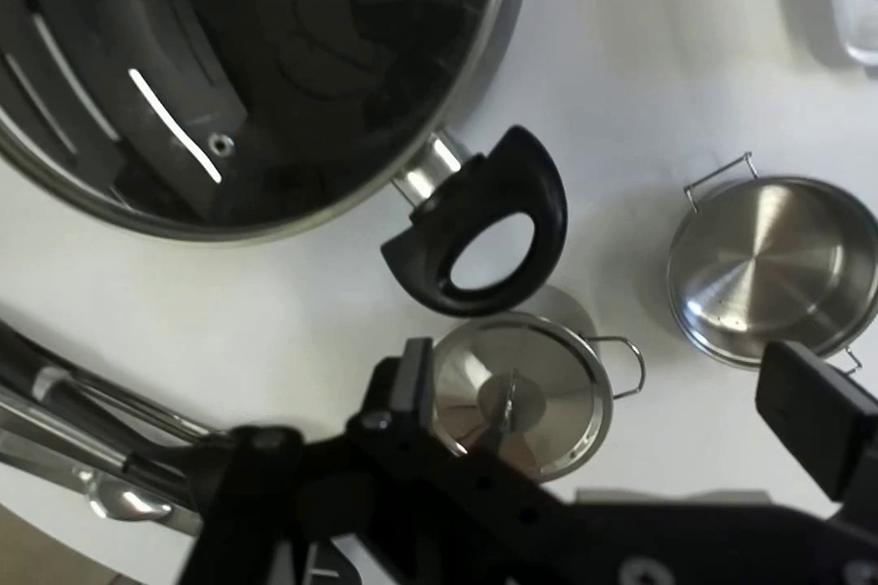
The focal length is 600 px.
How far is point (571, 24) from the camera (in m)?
0.305
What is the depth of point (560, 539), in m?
0.080
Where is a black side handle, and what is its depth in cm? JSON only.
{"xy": [504, 184], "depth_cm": 22.8}
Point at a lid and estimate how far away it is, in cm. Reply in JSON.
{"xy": [523, 387], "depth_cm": 29.4}
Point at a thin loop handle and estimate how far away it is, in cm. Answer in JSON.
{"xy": [746, 157], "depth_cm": 30.7}
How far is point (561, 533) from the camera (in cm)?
8.2
